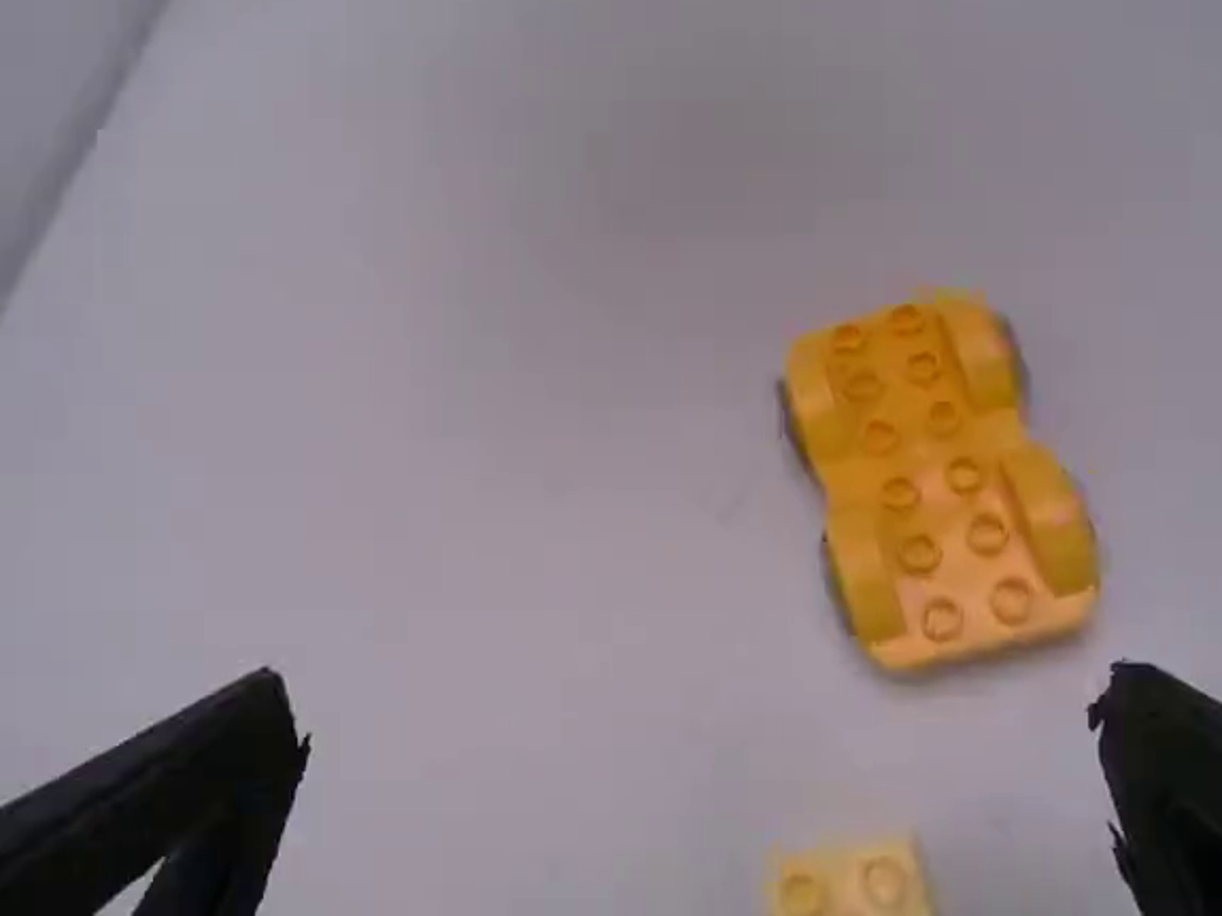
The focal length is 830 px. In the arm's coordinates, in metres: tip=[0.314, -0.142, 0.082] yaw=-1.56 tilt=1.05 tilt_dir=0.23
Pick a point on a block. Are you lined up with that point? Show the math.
Block: at (851, 885)
Going straight down, the gripper lands at: (890, 819)
Gap right in the picture ≈ -0.006 m
Gap up in the picture ≈ -0.014 m
Picture right, in the arm's axes = (cos(yaw), sin(yaw)) = (cos(-1.56), sin(-1.56)) = (0.011, -1.000)
Picture up, in the arm's axes = (-sin(yaw), cos(yaw)) = (1.000, 0.011)
Move = gap right * picture right + gap up * picture up = -0.006 * (0.011, -1.000) + (-0.014) * (1.000, 0.011) = (-0.014, 0.006) m
New position = tip + move = (0.314, -0.142) + (-0.014, 0.006) = (0.300, -0.136) m
Length of the move = sqrt((-0.014)^2 + 0.006^2) = 0.015 m
Lined up (within 0.02 m)? 0.015 < 0.02, so yes
